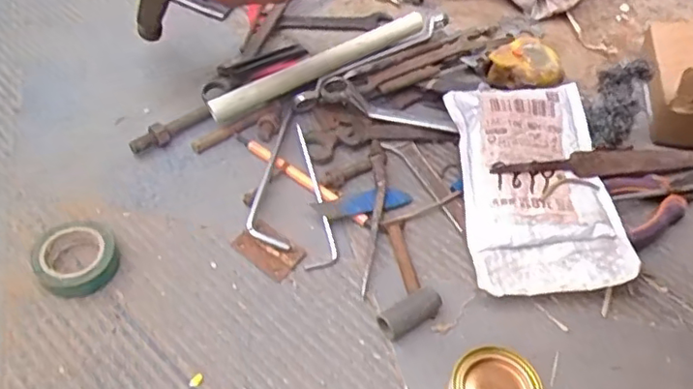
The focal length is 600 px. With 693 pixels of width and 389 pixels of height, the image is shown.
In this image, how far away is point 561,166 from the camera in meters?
0.493

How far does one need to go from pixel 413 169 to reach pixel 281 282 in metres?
0.158

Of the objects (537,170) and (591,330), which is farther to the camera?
(537,170)

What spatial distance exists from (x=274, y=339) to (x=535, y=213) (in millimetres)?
223

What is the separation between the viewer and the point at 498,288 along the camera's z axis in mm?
441

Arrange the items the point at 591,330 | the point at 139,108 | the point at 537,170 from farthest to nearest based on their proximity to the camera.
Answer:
1. the point at 139,108
2. the point at 537,170
3. the point at 591,330

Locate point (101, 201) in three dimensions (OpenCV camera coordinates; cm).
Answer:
(-19.5, 0.6, 47.3)

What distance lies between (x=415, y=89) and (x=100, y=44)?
307 mm

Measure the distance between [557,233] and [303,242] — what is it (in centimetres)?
19.7

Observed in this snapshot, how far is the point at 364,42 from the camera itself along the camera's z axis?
55.9 centimetres

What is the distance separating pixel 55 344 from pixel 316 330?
0.577 feet

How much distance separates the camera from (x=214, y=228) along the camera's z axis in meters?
0.467

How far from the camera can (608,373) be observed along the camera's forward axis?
42.4 centimetres

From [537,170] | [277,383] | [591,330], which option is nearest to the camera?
[277,383]

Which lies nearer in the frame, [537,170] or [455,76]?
[537,170]

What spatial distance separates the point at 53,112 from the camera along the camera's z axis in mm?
527

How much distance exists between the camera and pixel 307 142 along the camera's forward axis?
523 mm

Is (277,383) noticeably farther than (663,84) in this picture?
No

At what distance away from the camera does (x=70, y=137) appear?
1.685 ft

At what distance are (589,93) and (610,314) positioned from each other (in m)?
0.243

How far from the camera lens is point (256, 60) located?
1.855 ft

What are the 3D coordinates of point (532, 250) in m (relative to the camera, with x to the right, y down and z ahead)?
(0.144, 0.043, 0.461)

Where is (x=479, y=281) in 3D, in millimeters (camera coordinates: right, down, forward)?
(99, 64, 442)
